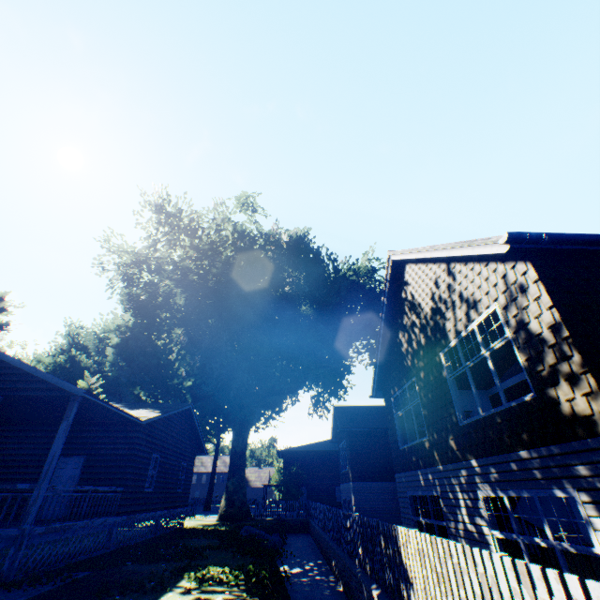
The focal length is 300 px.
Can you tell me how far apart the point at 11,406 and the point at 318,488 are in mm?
38558

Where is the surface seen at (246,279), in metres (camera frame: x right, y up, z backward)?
(-4.76, 1.78, -26.50)

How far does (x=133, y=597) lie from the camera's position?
20.8 ft

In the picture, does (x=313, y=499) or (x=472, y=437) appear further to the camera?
(x=313, y=499)

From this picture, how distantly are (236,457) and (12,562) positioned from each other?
2133 centimetres

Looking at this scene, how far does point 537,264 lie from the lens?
572 cm

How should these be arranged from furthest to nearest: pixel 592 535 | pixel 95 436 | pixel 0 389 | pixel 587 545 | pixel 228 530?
pixel 587 545, pixel 228 530, pixel 95 436, pixel 0 389, pixel 592 535

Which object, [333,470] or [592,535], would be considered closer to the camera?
[592,535]

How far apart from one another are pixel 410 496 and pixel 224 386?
59.4 feet

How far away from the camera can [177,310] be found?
25.3 meters

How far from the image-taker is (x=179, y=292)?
85.8 feet

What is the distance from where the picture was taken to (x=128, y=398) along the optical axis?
54312 mm

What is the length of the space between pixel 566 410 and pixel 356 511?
19436 millimetres

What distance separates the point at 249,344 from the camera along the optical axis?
90.7ft

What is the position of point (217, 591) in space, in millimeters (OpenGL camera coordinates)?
(-1867, -6550, -6750)

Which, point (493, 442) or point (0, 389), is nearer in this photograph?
point (493, 442)

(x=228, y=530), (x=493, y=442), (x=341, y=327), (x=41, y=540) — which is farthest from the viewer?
(x=341, y=327)

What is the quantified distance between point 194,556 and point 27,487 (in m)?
5.86

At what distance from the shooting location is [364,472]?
21.2 m

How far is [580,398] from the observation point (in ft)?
15.4

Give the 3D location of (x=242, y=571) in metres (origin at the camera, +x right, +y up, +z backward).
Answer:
(-1.58, -7.42, -8.20)

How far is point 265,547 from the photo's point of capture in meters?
15.0

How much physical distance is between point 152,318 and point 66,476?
14.7 metres
